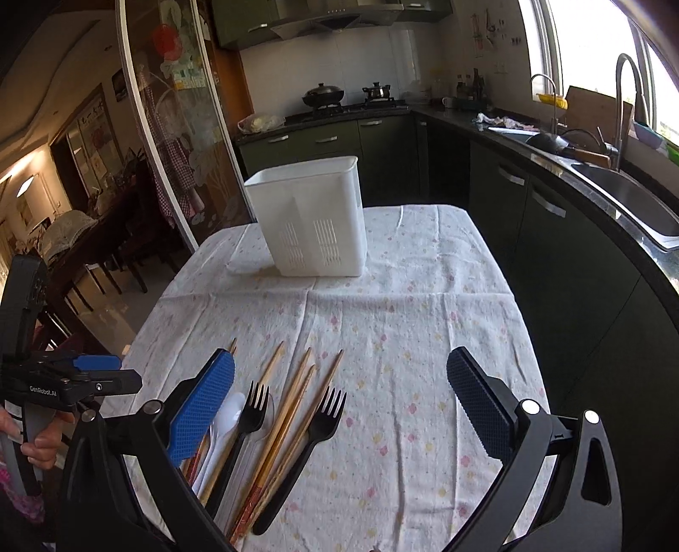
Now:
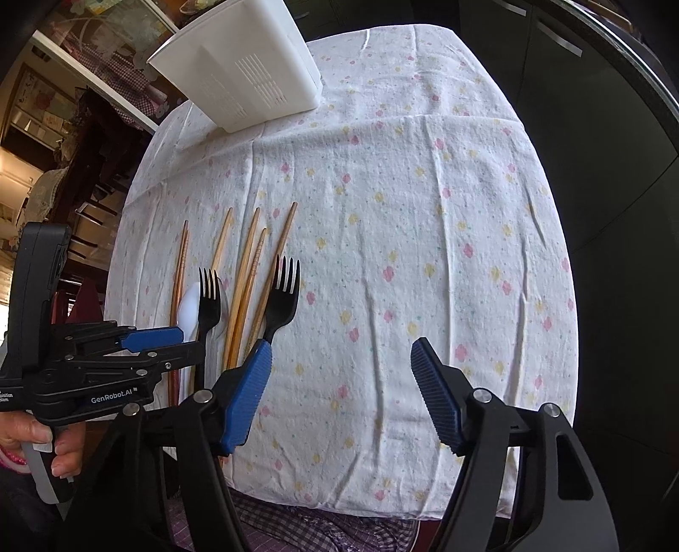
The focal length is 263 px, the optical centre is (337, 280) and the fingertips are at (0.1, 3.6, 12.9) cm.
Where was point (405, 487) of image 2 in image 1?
out of view
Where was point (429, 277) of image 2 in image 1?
[442, 410]
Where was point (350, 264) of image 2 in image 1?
[383, 400]
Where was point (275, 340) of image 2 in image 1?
[314, 451]
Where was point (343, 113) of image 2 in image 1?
[382, 284]
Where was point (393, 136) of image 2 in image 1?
[420, 309]
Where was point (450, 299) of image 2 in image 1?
[457, 425]
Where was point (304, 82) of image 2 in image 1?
[358, 253]
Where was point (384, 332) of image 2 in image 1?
[407, 448]
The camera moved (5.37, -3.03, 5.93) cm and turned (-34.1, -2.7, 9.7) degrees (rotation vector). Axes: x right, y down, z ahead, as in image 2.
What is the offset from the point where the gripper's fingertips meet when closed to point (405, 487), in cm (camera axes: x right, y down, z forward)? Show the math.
Match in image 1: out of view, so can't triangulate
Estimated depth ≈ 14.1 cm
Right of the camera ≈ 4.9 cm
Down from the camera ≈ 14.9 cm
From the fingertips = (right, down, depth) - fingertips = (4.9, 14.9, 14.1) - (0.1, 3.6, 12.9) = (4.8, 11.3, 1.2) cm
Between the fingers? no
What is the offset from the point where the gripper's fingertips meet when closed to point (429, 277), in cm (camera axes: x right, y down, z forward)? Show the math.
Match in image 1: (442, 410)
Lens distortion: too large to triangulate
Estimated depth ≈ 17.4 cm
Right of the camera ≈ 6.4 cm
Down from the camera ≈ -0.2 cm
From the fingertips = (right, down, depth) - fingertips = (6.4, -0.2, 17.4) - (0.1, 3.6, 12.9) = (6.3, -3.8, 4.5) cm
Between the fingers? no
